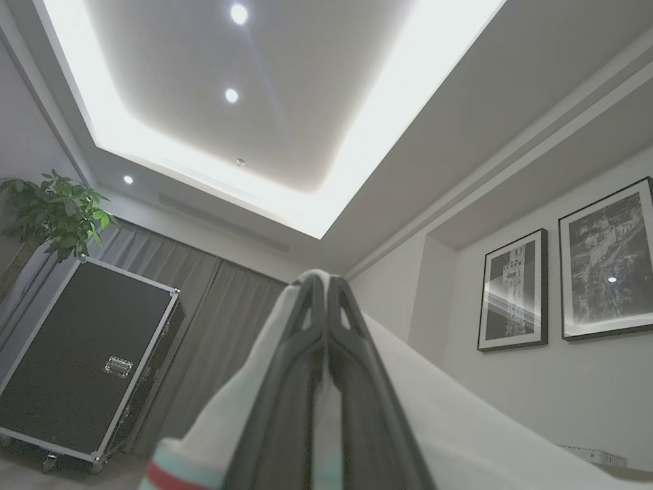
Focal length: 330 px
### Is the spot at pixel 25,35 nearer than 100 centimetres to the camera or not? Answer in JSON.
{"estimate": false}

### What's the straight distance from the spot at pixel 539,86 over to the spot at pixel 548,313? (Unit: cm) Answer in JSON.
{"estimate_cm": 107.1}

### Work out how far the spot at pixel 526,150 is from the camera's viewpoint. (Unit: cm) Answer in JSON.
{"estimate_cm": 173.7}

